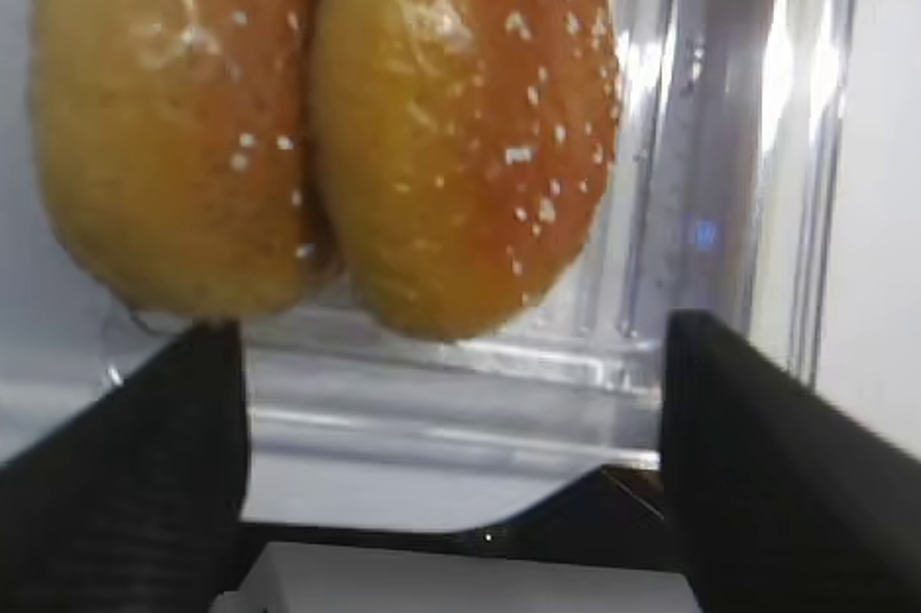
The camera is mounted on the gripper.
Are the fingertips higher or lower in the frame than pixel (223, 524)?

Higher

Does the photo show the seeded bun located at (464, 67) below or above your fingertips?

Above

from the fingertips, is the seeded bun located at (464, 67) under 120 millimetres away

Yes

